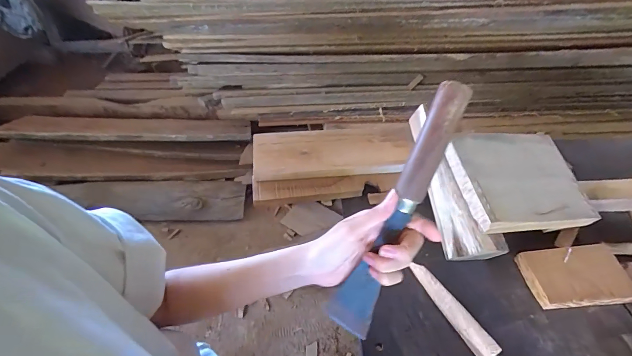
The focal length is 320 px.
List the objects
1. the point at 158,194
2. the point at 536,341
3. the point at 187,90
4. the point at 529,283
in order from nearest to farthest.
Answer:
the point at 536,341 < the point at 529,283 < the point at 158,194 < the point at 187,90

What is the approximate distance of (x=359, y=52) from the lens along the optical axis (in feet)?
4.676

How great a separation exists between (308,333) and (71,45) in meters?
2.197

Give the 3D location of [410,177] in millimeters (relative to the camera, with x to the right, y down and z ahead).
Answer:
(90, -1, 306)

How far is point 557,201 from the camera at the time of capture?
1.365ft

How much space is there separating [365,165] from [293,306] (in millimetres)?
783

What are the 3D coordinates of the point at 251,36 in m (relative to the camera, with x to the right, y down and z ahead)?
(-0.279, -0.616, 1.395)

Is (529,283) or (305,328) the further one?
(305,328)

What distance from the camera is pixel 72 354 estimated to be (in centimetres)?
20.8

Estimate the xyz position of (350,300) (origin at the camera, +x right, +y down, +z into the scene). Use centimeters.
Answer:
(3.6, 12.6, 32.9)

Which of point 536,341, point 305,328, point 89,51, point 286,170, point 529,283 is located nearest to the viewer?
point 536,341

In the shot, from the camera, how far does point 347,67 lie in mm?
1427

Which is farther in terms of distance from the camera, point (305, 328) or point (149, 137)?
point (149, 137)

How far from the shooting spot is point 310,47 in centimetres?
141.8

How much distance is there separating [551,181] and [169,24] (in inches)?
58.77

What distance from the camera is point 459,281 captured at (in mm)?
406

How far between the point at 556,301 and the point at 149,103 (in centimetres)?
180.5

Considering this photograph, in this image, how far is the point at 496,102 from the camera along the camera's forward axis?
141.2 cm

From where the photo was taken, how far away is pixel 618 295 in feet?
1.233

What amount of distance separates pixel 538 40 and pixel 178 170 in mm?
1663

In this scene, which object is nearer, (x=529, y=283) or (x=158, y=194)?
(x=529, y=283)

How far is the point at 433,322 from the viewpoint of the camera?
37.0 cm

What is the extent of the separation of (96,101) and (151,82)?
11.20 inches
